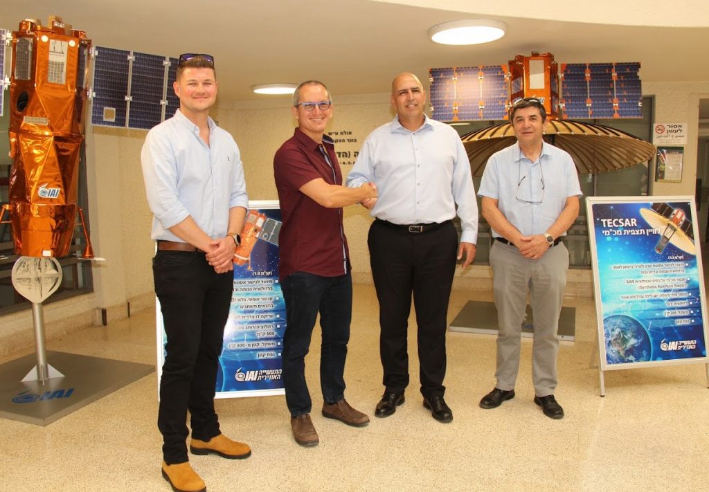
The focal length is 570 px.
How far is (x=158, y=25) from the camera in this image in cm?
371

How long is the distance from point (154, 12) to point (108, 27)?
55cm

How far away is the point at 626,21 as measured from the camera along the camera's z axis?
12.2 feet

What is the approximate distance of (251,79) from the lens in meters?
5.66

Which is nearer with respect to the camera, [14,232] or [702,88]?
[14,232]

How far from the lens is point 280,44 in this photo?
4.26 metres

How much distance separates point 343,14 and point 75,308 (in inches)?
133

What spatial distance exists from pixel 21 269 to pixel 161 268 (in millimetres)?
1752

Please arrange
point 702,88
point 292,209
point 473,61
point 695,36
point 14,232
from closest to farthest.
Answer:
point 292,209 → point 14,232 → point 695,36 → point 473,61 → point 702,88

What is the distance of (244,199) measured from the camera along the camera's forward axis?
2529 mm

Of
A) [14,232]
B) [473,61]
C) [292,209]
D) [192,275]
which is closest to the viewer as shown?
[192,275]

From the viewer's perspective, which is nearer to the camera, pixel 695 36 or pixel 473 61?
pixel 695 36

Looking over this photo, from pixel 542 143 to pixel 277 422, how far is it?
6.61 ft

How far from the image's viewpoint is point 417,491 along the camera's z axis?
2355 mm

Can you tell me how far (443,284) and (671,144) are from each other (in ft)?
14.8

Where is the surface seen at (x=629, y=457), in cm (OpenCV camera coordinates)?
(125, 96, 261)

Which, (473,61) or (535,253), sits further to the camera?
(473,61)

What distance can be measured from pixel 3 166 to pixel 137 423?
8.49ft

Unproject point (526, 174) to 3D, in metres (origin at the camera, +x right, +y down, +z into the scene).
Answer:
(0.89, -0.37, 2.96)

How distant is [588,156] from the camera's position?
4.72 meters

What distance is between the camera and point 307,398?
2799mm

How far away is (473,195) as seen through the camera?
2.94m

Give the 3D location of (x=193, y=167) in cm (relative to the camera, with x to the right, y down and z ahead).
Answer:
(-63, -31, 225)
